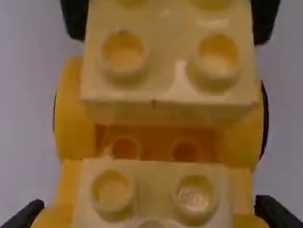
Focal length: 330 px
Say whether the pale yellow studded block at x=155, y=186 is less than 8 centimeters from the pincer tips.
[A] No [B] Yes
=> B
